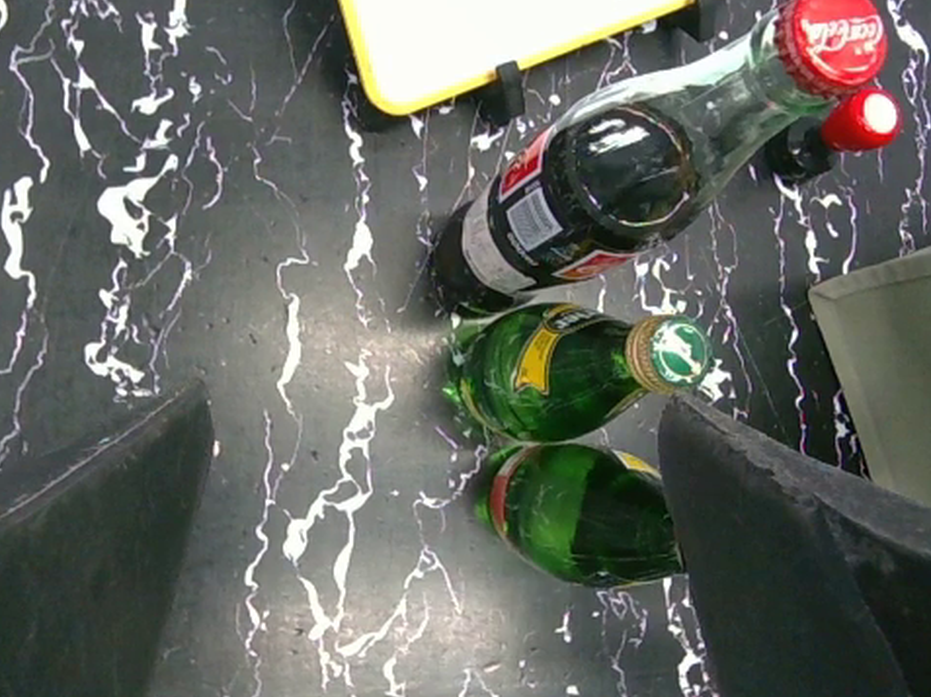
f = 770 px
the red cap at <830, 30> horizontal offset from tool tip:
Right: 3.6 inches.
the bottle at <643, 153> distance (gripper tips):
5.2 inches.
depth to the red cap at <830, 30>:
6.8 inches.
